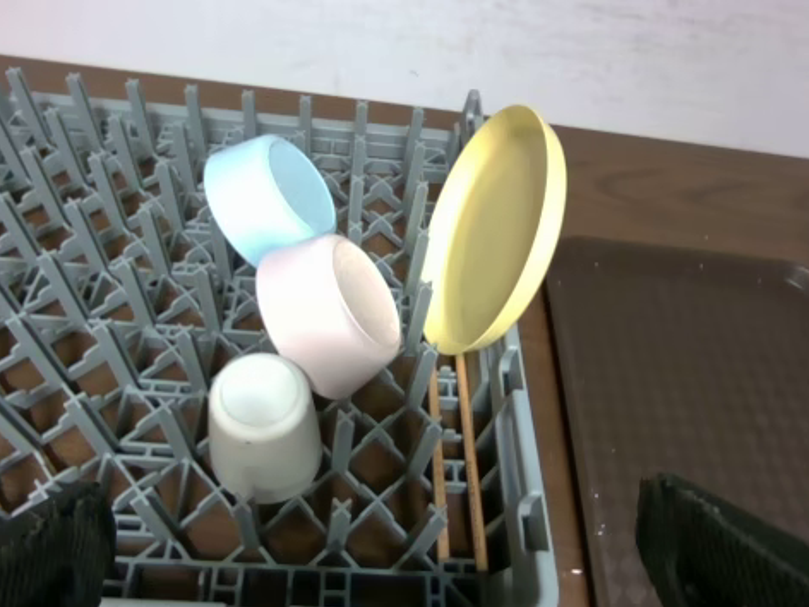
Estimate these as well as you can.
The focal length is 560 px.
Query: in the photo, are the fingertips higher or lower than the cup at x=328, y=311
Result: lower
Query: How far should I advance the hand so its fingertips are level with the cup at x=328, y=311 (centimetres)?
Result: 24.2
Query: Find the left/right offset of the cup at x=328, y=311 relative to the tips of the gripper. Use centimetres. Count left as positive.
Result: 2.6
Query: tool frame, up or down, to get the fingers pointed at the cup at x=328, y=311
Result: down
